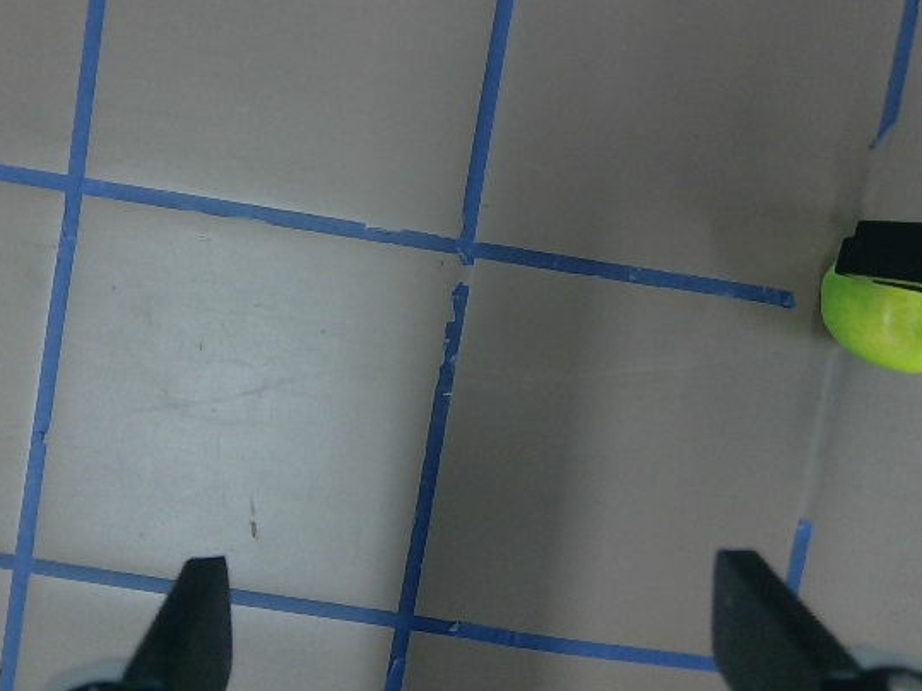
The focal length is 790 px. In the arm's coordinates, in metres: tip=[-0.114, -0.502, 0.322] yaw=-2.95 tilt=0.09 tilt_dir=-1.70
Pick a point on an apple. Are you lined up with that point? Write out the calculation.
Apple: pixel (885, 324)
Going straight down, the gripper lands at: (415, 363)
Offset right in the picture ≈ 0.256 m
Offset up in the picture ≈ 0.023 m
Picture right, in the arm's axes = (cos(yaw), sin(yaw)) = (cos(-2.95), sin(-2.95)) = (-0.982, -0.190)
Picture up, in the arm's axes = (-sin(yaw), cos(yaw)) = (0.190, -0.982)
Move = offset right · picture right + offset up · picture up = 0.256 · (-0.982, -0.190) + 0.023 · (0.190, -0.982) = (-0.247, -0.071) m
Target = tip + move = (-0.114, -0.502) + (-0.247, -0.071) = (-0.361, -0.573) m
Length of the move = √((-0.247)² + (-0.071)²) = 0.257 m
Lined up (within 0.02 m)? 0.257 ≥ 0.02, so no
